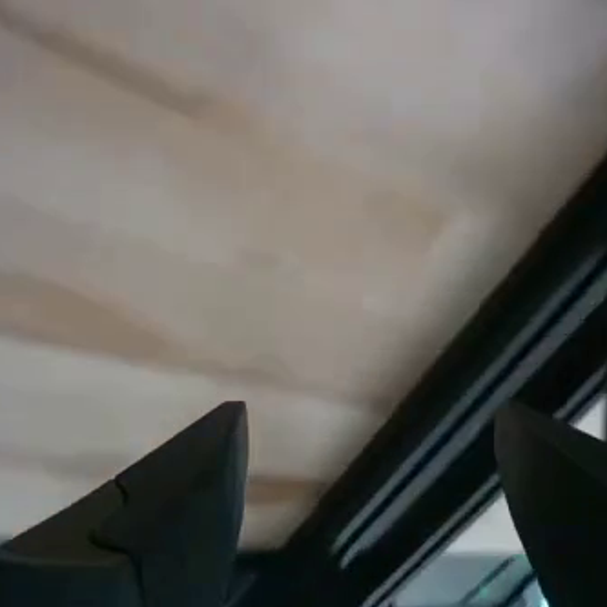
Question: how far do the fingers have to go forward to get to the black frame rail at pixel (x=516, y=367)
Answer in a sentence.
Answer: Looking down the gripper's axis, the fingertips are behind the black frame rail at pixel (x=516, y=367) by 10.4 centimetres.

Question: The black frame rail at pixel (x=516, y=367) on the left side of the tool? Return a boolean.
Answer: false

